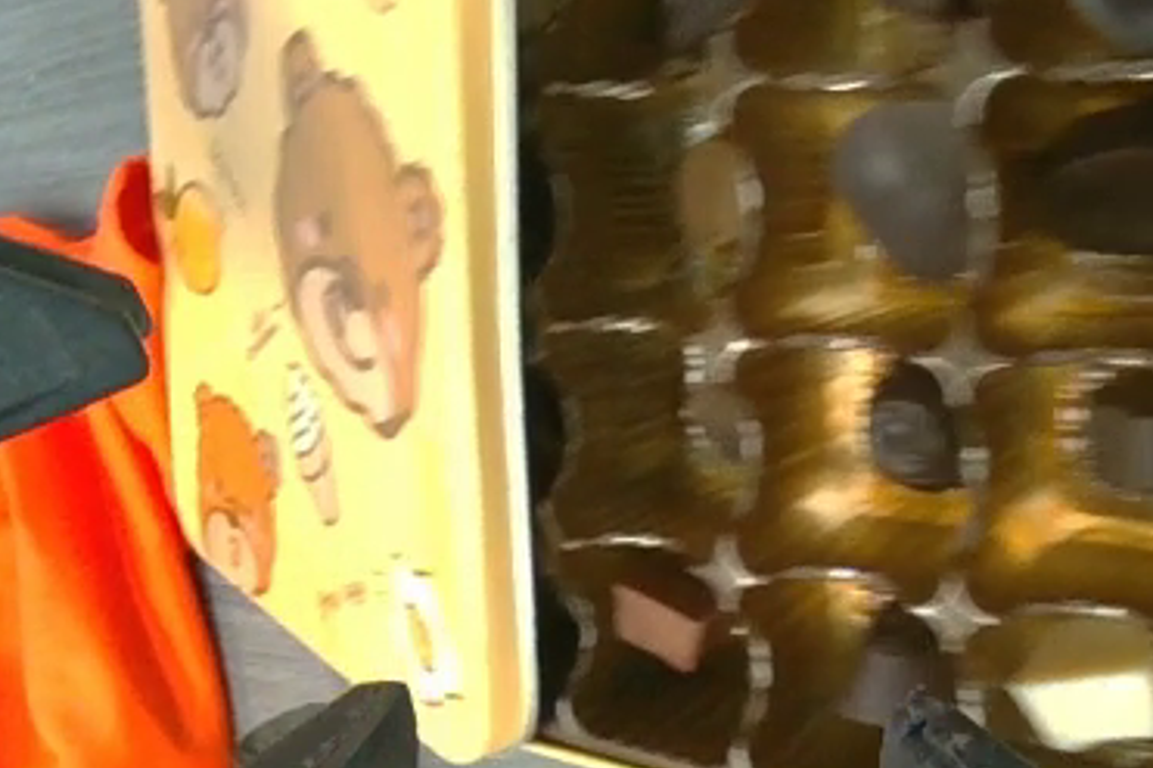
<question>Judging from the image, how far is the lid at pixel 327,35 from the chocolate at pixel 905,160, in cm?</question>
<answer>about 11.5 cm</answer>
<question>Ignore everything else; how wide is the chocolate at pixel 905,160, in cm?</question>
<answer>about 2.4 cm</answer>
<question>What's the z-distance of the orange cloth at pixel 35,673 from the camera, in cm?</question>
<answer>about 41.1 cm</answer>
